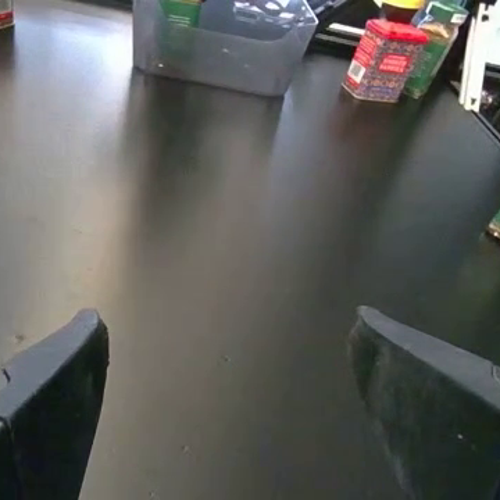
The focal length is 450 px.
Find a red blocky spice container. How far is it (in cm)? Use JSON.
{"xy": [393, 40], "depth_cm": 59.3}
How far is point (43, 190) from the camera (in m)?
0.365
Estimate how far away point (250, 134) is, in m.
0.504
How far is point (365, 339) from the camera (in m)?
0.098
